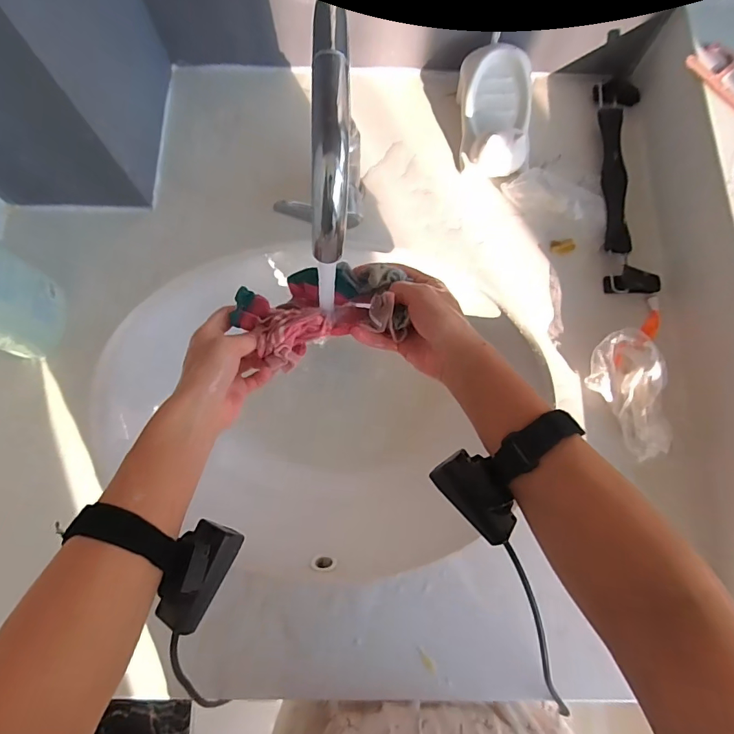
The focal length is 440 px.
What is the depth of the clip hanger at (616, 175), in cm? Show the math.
Endpoints: (620, 78), (631, 293)
Real size: about 25.6 cm
Apparent size = sqrt((631 - 620)^2 + (293 - 78)^2) = 215 px
Depth = focal length * real size / apparent size = 440 * 25.6 / 215 = 52.4 cm
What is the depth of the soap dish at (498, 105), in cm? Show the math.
Endpoints: (494, 32), (494, 178)
Real size: about 17.2 cm
Apparent size = 178 - 32 = 146 px
Depth = focal length * real size / apparent size = 440 * 17.2 / 146 = 51.8 cm
